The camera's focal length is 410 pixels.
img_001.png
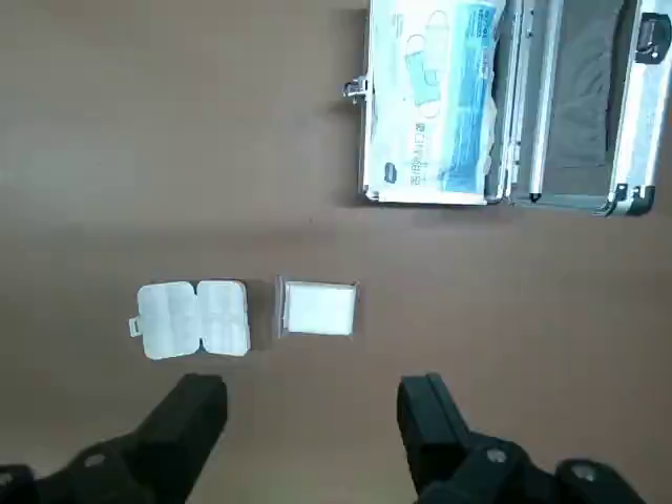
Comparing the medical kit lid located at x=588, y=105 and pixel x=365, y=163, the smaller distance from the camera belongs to the medical kit lid located at x=588, y=105.
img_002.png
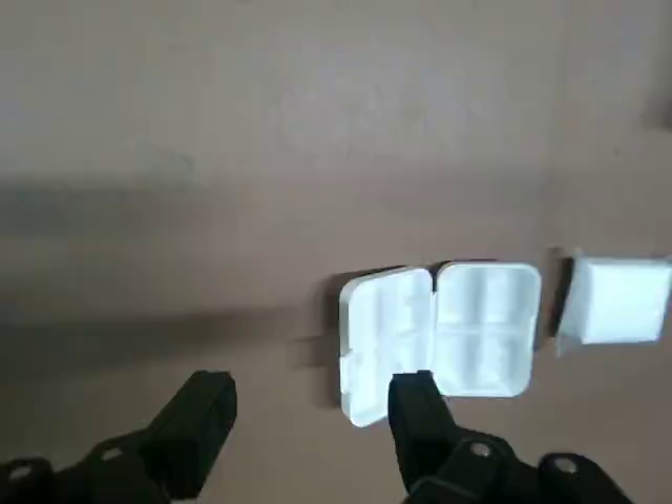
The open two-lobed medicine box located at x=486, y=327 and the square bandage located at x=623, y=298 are 12.9 centimetres apart.
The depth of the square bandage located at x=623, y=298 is 33.8 centimetres.
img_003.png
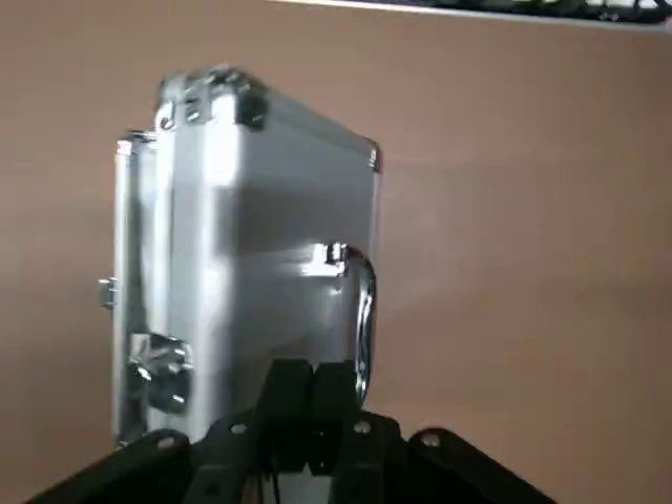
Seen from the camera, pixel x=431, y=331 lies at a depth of 45.0 centimetres.
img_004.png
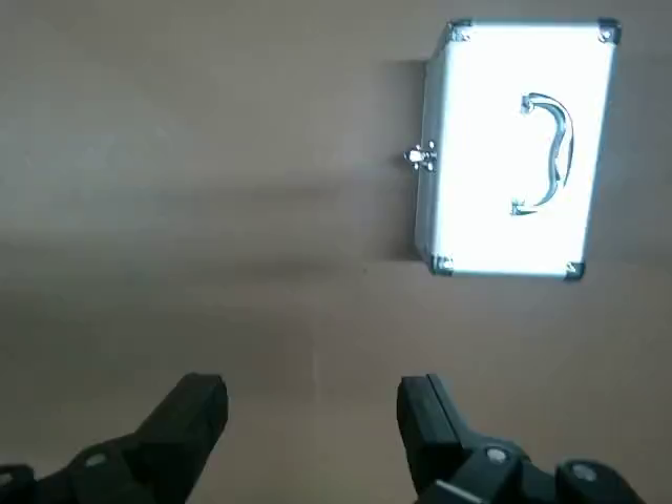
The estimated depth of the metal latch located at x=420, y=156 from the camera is 45.4 centimetres.
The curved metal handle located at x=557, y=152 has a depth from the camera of 41.4 centimetres.
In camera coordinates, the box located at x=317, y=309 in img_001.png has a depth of 57.8 centimetres.
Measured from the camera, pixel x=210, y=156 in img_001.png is 56.4 centimetres away.
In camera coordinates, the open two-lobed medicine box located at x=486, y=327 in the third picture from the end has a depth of 31.2 centimetres.
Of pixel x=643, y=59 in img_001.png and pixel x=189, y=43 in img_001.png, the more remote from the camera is pixel x=189, y=43 in img_001.png.
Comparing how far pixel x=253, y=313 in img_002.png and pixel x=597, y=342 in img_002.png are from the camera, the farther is pixel x=597, y=342 in img_002.png.
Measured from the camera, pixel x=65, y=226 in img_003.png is 40.8 centimetres away.
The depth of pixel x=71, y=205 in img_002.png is 23.6 centimetres.
